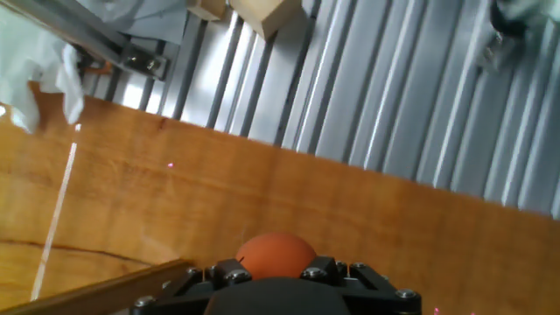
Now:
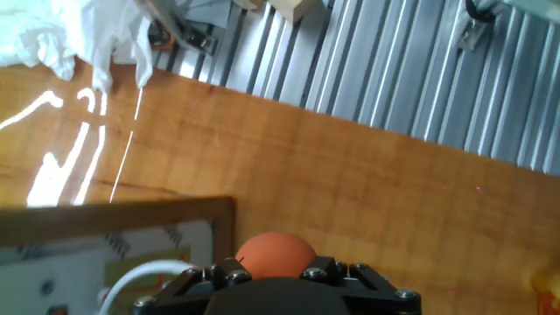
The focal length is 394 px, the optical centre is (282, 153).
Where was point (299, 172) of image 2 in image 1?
[274, 228]
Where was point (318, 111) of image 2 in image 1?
[298, 150]
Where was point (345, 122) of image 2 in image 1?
[332, 164]
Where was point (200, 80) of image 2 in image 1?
[149, 111]
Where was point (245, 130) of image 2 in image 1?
[206, 175]
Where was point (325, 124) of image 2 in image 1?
[306, 166]
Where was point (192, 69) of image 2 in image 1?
[139, 97]
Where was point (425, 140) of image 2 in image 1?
[434, 185]
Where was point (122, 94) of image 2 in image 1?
[51, 130]
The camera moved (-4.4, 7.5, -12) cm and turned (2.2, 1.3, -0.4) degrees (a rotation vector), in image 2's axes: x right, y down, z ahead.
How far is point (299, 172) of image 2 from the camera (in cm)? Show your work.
Same point in image 1: (274, 228)
Lens distortion: small
Corrected for the turn = (274, 228) rotated by (-2.2, -1.3, 0.4) degrees = (264, 244)
Shift in y = 244 - 172 = 72 px
Pixels from centre = 244 - 153 = 91 px
Depth = (focal length * move down - pixels from centre * move ahead) / shift = (394 * 7.5 - 91 * (-12)) / 72 = (2955 - (-1092)) / 72 = 4047 / 72 = 56.2 cm
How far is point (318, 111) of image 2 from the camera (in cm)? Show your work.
Same point in image 1: (298, 150)
Lens distortion: small
Corrected for the turn = (298, 150) rotated by (-2.2, -1.3, 0.4) degrees = (289, 165)
Shift in y = 165 - 111 = 54 px
Pixels from centre = 165 - 153 = 12 px
Depth = (focal length * move down - pixels from centre * move ahead) / shift = (394 * 7.5 - 12 * (-12)) / 54 = (2955 - (-144)) / 54 = 3099 / 54 = 57.4 cm
